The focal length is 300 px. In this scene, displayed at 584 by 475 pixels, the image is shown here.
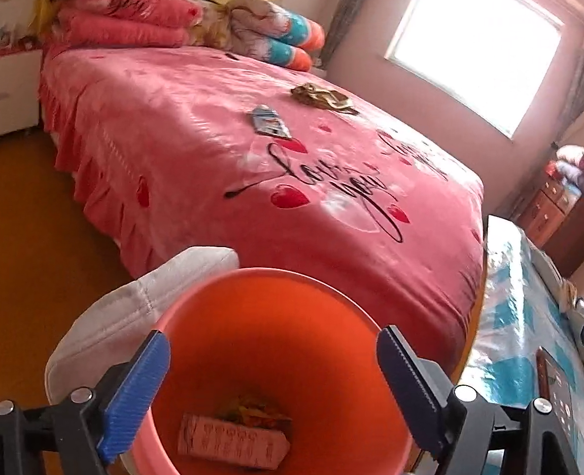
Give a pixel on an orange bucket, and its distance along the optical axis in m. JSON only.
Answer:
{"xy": [227, 324], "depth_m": 0.251}

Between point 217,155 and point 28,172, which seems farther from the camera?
point 28,172

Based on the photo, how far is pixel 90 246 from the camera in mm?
783

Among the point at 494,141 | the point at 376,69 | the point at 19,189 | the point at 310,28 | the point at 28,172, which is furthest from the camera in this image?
the point at 376,69

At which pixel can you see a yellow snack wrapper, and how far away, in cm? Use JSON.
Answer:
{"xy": [253, 411], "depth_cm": 30.3}

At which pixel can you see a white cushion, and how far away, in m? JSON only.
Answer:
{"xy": [119, 320], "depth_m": 0.205}

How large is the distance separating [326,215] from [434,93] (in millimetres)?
2706

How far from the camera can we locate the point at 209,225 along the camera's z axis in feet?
1.398

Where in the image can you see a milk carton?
[232,443]

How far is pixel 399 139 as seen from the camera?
114.3cm

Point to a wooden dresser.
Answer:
(572,219)

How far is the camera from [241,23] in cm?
155.8

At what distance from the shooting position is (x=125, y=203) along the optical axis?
1.831 feet

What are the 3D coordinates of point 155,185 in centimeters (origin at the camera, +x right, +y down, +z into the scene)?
(-23.8, -9.3, 48.7)

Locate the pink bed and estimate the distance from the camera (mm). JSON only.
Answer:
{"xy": [227, 166], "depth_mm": 462}

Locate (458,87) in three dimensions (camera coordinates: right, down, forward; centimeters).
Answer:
(159.3, -143.1, 230.6)

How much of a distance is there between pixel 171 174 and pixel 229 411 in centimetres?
37.4

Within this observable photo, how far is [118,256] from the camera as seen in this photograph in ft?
2.637

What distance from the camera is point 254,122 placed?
0.651 meters

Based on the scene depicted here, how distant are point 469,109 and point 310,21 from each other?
1.591m

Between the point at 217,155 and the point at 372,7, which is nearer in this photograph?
the point at 217,155

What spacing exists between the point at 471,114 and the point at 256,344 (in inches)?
112.81

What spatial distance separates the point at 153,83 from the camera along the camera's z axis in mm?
673
